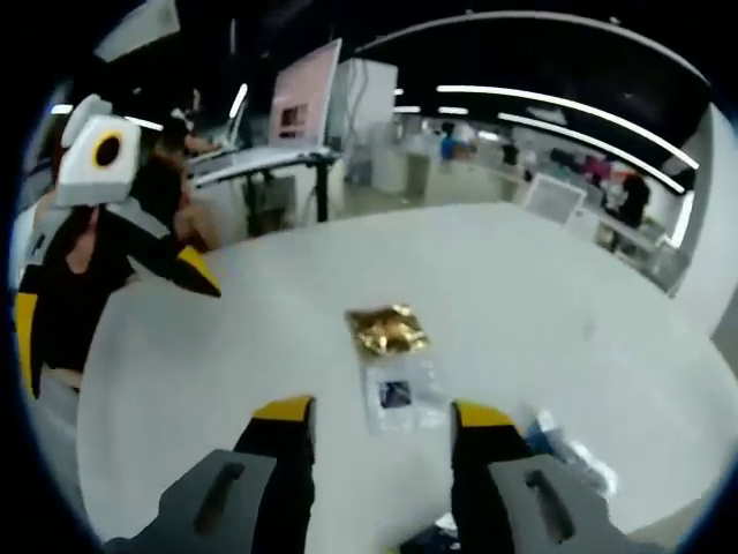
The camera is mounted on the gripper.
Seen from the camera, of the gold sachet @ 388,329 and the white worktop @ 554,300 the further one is the white worktop.
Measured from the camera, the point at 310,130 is 410 mm away.
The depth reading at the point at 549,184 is 1129 mm.
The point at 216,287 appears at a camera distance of 157 mm.
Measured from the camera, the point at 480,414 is 84 mm away.
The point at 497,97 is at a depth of 3051 mm.
